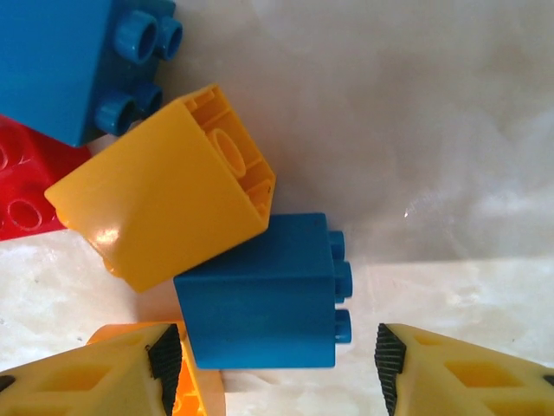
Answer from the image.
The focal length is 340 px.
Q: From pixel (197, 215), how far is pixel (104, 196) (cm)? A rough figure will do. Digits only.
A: 2
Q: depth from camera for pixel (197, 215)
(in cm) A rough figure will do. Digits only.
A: 7
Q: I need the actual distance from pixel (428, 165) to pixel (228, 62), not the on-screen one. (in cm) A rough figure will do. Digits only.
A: 6
